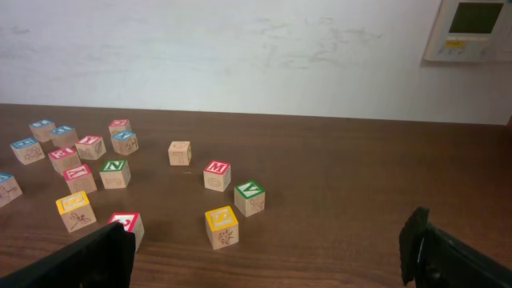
the green-topped cube @ (250, 192) breadth:
4.1cm.
the block @ (221, 219) width (real):
3.4cm.
range the block @ (221, 219) to the green-topped cube @ (250, 192):
5.7cm.
closest to lens, the green-topped cube @ (250, 192) or the red-lettered cube @ (129, 218):
The red-lettered cube.
